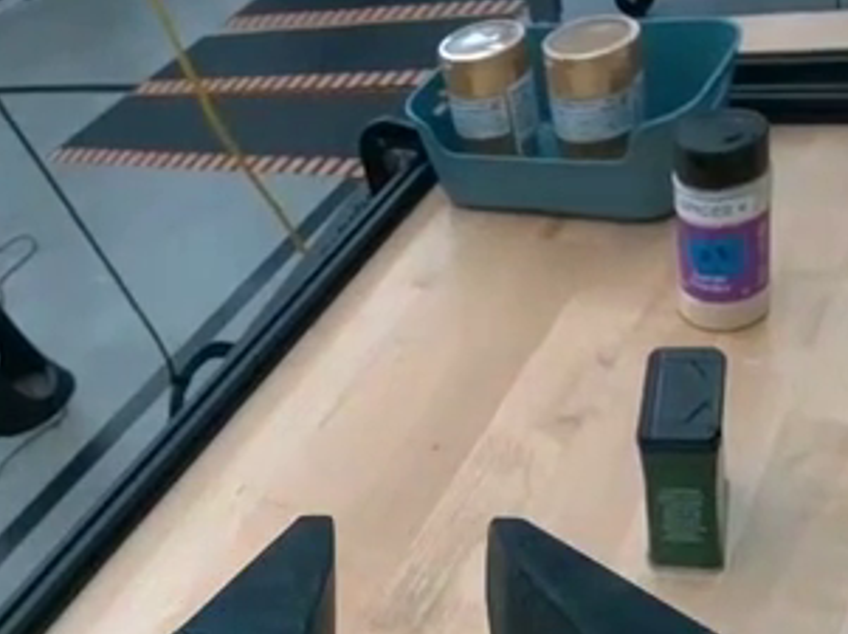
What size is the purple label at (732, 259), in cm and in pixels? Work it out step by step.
Physical size ≈ 4.3 cm
Opposite edges: (680, 259), (767, 259)
Apparent size = 767 - 680 = 87 px
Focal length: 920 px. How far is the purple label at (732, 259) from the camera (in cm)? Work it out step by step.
Distance from the camera = focal length · physical size / apparent size = 920 · 4.3 / 87 = 45.5 cm
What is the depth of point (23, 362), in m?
2.14
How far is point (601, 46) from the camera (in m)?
0.55
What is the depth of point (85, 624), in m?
0.47
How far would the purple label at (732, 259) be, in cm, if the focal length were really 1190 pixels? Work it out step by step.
Distance from the camera = focal length · physical size / apparent size = 1190 · 4.3 / 87 = 58.8 cm
